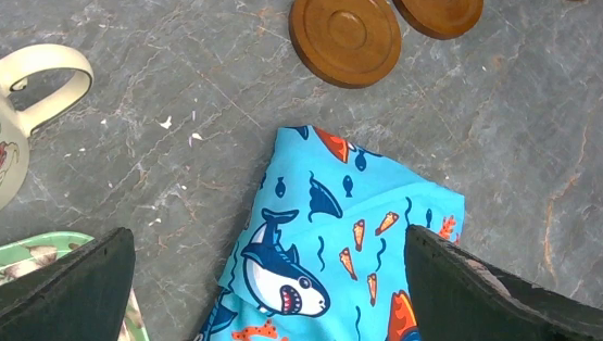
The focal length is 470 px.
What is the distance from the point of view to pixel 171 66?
0.371 meters

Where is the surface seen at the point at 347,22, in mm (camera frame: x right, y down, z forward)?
(41, -137, 438)

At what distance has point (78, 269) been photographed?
0.103 metres

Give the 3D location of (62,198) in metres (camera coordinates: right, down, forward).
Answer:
(-0.169, 0.019, 0.319)

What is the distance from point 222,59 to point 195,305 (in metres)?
0.199

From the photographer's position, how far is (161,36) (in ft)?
1.225

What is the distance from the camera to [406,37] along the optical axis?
1.538 feet

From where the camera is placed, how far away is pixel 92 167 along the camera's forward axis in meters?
0.332

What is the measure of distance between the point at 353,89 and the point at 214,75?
5.03 inches

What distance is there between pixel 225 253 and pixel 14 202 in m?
0.152

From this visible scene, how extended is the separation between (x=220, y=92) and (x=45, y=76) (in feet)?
0.430

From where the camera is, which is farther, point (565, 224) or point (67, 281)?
point (565, 224)

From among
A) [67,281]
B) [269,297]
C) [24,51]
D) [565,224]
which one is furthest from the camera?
[565,224]

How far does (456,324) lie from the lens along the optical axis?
108 mm

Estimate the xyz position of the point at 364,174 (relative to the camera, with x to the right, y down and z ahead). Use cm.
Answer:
(4.7, 0.3, 36.2)

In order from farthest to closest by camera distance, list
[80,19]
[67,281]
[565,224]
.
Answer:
[565,224] > [80,19] > [67,281]

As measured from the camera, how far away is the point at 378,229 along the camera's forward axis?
0.355 m

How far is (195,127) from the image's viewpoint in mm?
367

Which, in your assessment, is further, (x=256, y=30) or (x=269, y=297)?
(x=256, y=30)

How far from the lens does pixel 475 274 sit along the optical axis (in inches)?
4.03

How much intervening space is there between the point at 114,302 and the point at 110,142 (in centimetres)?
24.0

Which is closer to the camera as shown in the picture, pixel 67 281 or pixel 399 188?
pixel 67 281

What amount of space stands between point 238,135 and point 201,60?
6.9 cm
